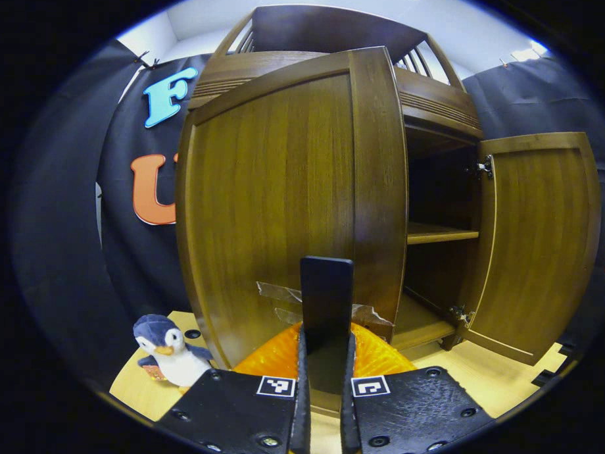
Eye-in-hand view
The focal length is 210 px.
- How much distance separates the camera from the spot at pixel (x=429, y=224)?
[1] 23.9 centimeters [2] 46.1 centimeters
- [2] 46.1 centimeters
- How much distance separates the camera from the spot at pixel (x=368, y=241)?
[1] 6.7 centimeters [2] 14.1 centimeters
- [2] 14.1 centimeters
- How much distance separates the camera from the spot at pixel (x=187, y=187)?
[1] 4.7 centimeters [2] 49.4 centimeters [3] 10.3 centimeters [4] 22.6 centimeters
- [4] 22.6 centimeters
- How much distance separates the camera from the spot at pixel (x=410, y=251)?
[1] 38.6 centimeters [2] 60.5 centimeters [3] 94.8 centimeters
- [2] 60.5 centimeters
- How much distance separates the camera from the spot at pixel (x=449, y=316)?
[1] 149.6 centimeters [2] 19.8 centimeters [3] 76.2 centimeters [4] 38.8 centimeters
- [4] 38.8 centimeters
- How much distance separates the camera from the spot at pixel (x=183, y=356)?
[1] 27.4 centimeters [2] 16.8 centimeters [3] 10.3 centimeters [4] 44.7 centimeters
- [1] 27.4 centimeters
